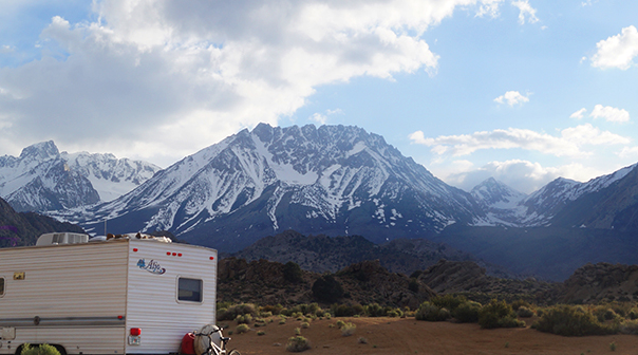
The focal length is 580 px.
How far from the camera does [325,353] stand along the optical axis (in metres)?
19.9

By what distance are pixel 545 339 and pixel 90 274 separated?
1586 cm

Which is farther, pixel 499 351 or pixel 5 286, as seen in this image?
pixel 499 351

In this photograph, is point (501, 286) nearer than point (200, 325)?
No

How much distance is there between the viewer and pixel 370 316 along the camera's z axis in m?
31.2

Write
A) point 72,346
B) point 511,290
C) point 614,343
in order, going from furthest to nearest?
point 511,290 → point 614,343 → point 72,346

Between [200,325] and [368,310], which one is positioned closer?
[200,325]

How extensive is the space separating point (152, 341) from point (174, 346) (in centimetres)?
58

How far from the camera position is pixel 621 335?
20.7 m

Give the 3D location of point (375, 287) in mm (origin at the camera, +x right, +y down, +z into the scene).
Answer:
(5025, 9791, 50877)

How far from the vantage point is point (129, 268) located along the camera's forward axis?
39.3 feet

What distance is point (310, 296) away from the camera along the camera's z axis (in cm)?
4535

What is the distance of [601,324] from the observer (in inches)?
846

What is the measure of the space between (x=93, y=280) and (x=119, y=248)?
867 mm

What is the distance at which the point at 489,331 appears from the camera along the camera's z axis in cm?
2247

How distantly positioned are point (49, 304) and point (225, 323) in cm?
1642

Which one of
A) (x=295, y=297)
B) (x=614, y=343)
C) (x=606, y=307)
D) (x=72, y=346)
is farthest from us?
(x=295, y=297)

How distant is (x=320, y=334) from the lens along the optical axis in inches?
906

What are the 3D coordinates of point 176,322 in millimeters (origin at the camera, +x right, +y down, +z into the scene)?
(-3039, 3128, 12559)

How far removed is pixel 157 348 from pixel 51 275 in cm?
284

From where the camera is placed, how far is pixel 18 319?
41.9ft

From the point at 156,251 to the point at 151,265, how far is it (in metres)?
0.32

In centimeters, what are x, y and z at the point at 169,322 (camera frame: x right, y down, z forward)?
(-316, 309, 1243)
